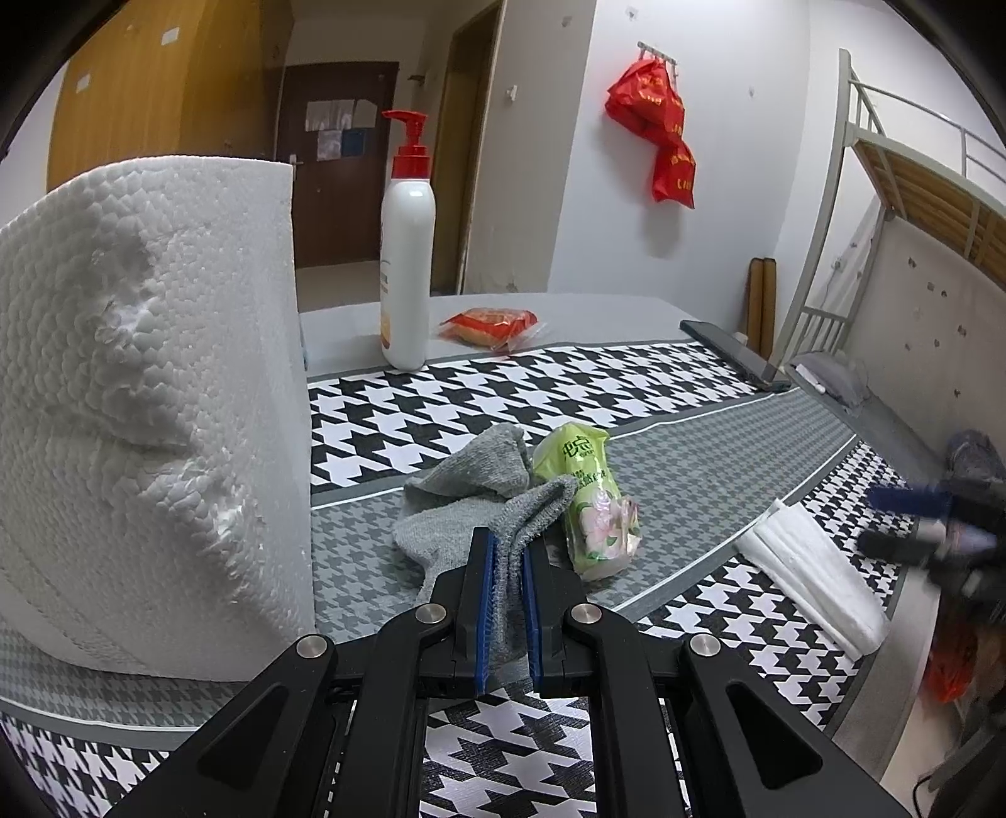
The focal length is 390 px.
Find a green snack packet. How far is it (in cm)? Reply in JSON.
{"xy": [588, 498], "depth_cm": 16.4}
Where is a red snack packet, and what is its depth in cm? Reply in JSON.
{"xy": [491, 324], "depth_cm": 33.5}
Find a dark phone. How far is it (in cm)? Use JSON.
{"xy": [733, 356], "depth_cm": 40.6}
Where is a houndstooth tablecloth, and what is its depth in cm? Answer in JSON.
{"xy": [679, 466], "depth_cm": 24.4}
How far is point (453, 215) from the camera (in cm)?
236.6
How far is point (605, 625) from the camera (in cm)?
7.3
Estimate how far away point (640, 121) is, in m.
0.948
